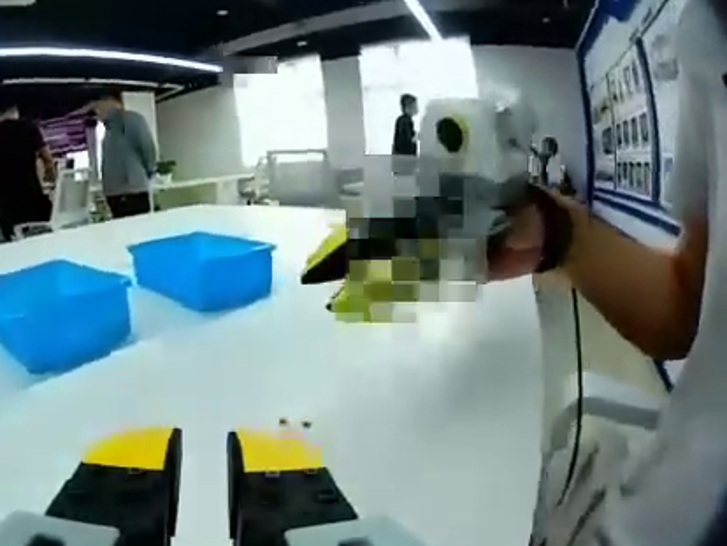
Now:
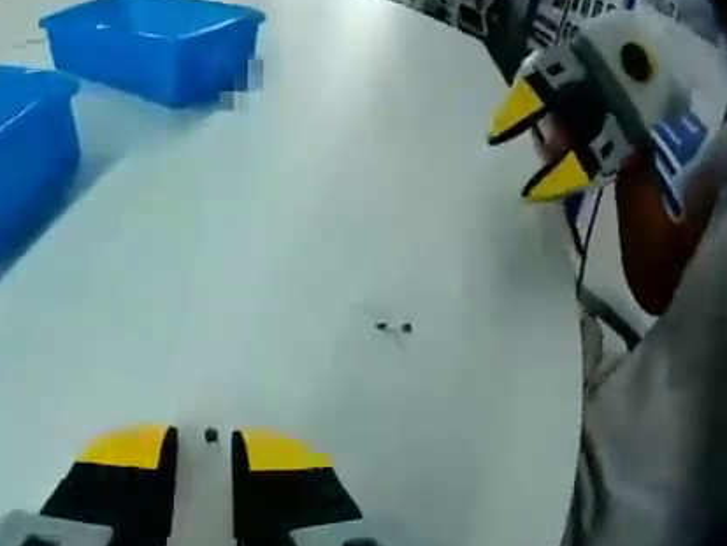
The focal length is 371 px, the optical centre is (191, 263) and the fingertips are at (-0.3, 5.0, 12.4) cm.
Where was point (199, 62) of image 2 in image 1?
[222, 279]
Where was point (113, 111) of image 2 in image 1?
[160, 308]
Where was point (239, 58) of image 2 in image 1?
[259, 282]
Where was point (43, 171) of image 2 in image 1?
[103, 326]
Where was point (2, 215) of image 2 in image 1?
[72, 342]
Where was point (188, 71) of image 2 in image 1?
[213, 284]
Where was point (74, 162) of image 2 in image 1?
[126, 328]
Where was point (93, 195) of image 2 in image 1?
[130, 347]
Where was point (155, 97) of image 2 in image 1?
[190, 304]
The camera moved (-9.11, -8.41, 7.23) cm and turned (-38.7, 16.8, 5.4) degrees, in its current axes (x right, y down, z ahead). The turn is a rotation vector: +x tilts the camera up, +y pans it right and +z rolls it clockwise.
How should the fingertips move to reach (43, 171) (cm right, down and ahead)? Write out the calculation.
In image 1: (103, 326)
Lens distortion: too large to triangulate
Depth ≈ 17.8 cm
Right of the camera ≈ -7.8 cm
Down from the camera ≈ -4.8 cm
Offset = (right, down, depth) − fingertips = (-7.8, -4.8, 17.8) − (-0.3, 5.0, 12.4) = (-7.5, -9.8, 5.4) cm
Between the fingers? no
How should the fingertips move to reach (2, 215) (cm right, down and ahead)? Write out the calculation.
In image 1: (72, 342)
Lens distortion: too large to triangulate
Depth ≈ 16.3 cm
Right of the camera ≈ -9.2 cm
Down from the camera ≈ -2.4 cm
Offset = (right, down, depth) − fingertips = (-9.2, -2.4, 16.3) − (-0.3, 5.0, 12.4) = (-8.9, -7.4, 3.9) cm
Between the fingers? no
